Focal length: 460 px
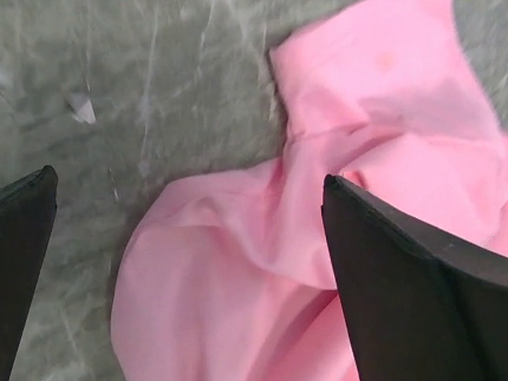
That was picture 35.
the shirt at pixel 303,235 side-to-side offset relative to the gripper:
Right by 5.0 cm.
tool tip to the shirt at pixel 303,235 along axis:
1.7 cm.
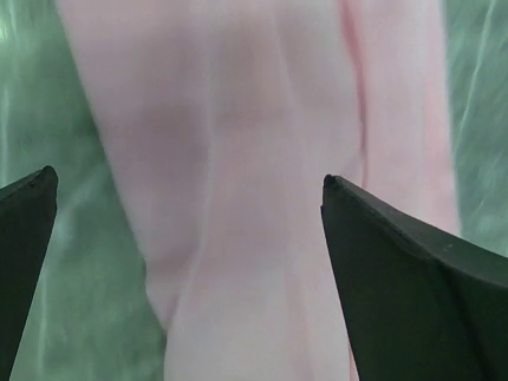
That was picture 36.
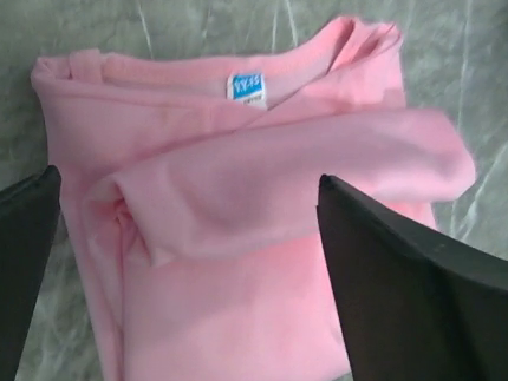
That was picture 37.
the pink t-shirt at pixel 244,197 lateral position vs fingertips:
Right by 2.1 cm.
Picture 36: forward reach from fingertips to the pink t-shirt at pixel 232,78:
10.5 cm.
